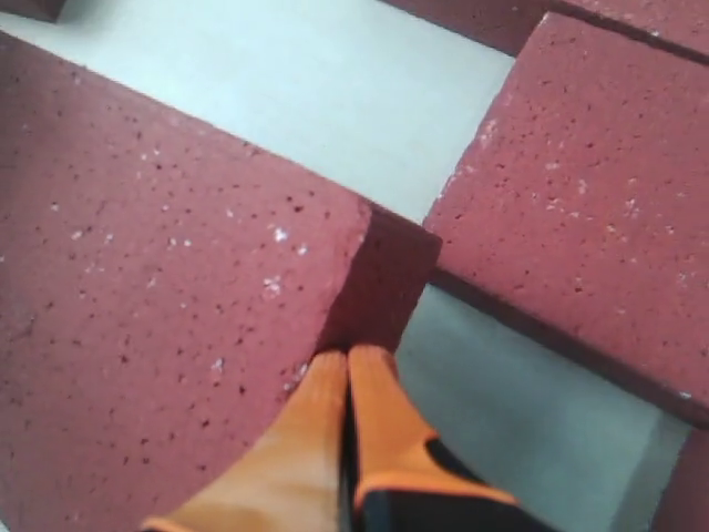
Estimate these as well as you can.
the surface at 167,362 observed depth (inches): 4.8
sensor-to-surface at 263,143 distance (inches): 11.5
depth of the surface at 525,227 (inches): 8.2
